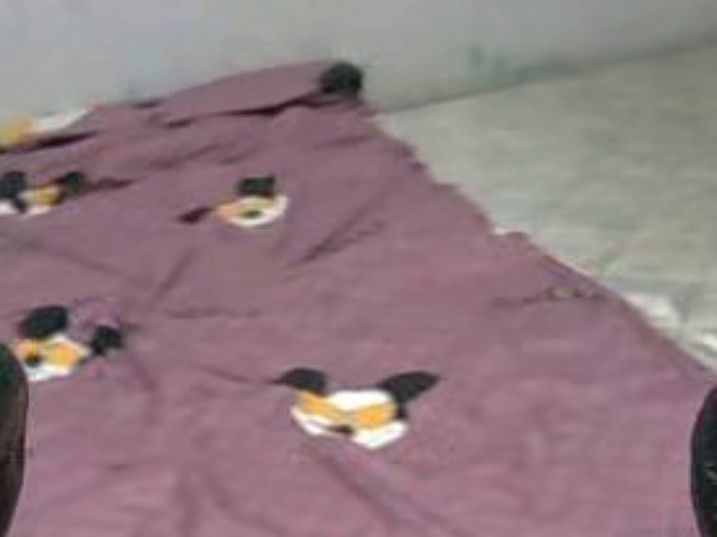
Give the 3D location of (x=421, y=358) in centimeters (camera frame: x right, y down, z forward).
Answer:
(4.9, 7.3, 86.0)

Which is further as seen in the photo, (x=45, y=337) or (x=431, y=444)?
(x=45, y=337)

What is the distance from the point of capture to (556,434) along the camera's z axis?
0.745 metres

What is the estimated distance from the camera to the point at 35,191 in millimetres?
1249

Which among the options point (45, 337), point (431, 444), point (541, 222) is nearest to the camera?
point (431, 444)

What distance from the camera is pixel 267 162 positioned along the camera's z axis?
4.222 ft

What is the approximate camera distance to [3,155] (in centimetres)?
132.6

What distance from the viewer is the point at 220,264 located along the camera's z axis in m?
1.051

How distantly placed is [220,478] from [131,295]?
32.5 cm

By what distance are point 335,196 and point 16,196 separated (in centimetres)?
38.3

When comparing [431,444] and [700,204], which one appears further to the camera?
[700,204]

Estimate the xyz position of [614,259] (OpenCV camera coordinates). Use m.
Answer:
(0.242, -0.007, 1.038)

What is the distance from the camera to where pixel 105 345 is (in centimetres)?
93.2

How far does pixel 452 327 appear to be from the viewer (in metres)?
0.899

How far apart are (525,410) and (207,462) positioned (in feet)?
0.759

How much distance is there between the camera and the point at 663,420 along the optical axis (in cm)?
73.9

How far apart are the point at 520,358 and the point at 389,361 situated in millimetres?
103

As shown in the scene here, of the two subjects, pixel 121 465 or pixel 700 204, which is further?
pixel 700 204

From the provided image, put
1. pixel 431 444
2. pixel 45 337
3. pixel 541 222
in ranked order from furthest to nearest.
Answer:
pixel 541 222 > pixel 45 337 > pixel 431 444

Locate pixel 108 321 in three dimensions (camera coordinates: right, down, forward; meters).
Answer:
(-0.231, 0.050, 0.970)

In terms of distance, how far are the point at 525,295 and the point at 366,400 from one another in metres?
0.198

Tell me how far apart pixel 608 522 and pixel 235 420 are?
0.287 m

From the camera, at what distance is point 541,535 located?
64.6cm
